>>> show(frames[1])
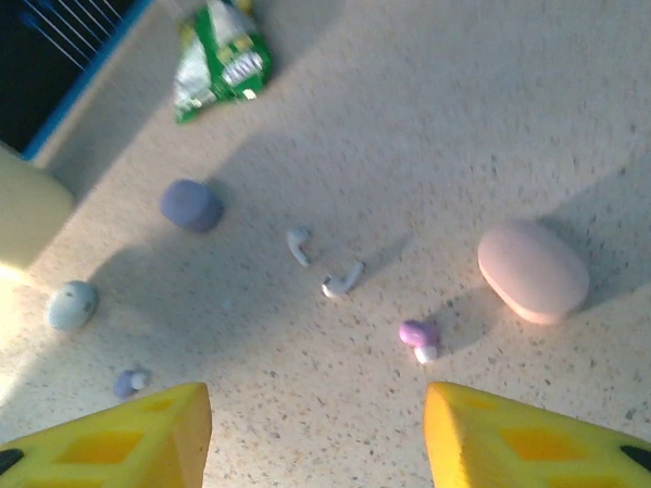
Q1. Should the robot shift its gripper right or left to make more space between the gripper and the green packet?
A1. right

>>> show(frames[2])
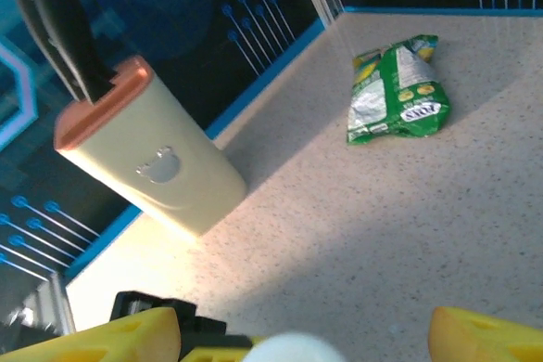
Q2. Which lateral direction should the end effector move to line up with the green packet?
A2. right

